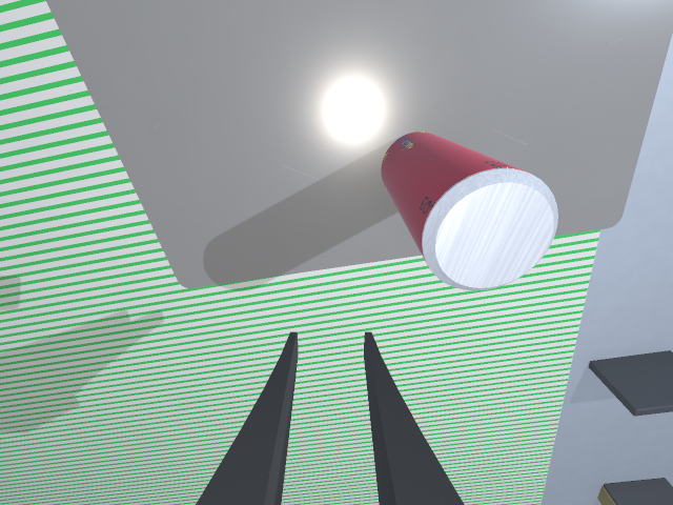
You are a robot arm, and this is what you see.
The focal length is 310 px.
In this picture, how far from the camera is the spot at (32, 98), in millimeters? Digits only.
217
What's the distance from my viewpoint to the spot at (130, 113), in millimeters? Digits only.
221
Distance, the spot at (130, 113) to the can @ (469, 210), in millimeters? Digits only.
239
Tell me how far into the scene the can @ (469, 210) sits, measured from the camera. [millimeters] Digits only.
115
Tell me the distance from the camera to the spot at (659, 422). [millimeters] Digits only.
1641
